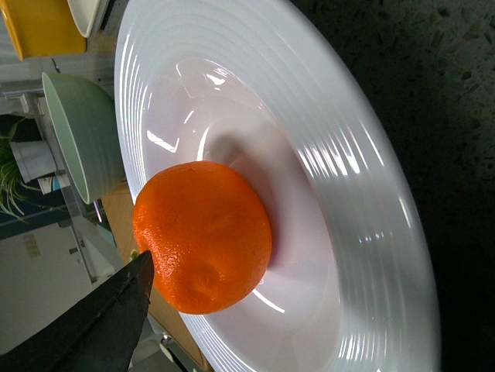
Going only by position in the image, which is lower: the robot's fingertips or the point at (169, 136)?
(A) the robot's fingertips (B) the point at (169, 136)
(A) the robot's fingertips
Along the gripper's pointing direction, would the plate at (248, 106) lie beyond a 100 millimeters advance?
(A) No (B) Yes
(A) No
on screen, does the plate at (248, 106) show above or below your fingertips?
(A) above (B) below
(A) above
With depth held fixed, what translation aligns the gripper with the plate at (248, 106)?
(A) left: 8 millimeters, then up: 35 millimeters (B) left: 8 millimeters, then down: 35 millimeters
(A) left: 8 millimeters, then up: 35 millimeters
